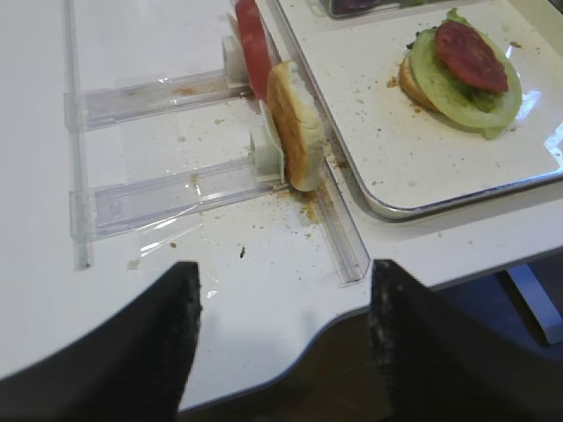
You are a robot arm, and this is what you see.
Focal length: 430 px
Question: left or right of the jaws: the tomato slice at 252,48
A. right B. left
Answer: B.

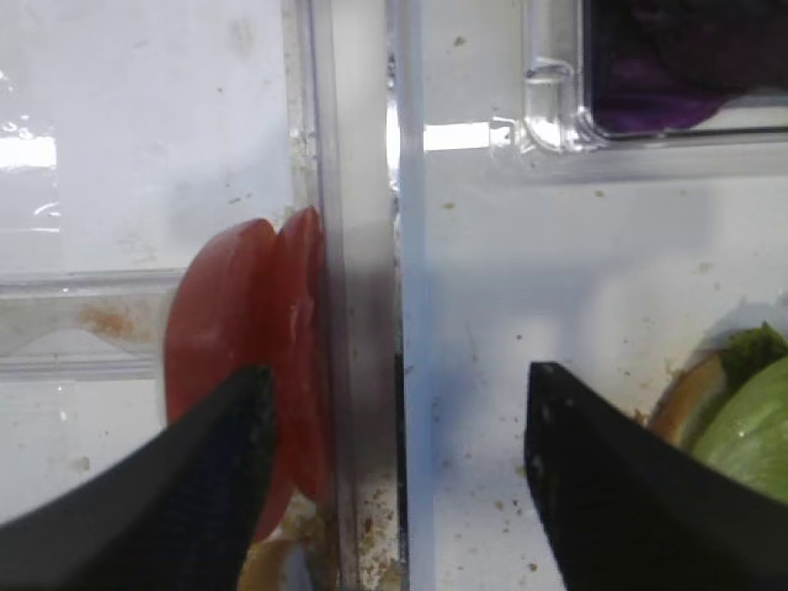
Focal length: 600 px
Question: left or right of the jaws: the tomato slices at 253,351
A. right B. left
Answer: B.

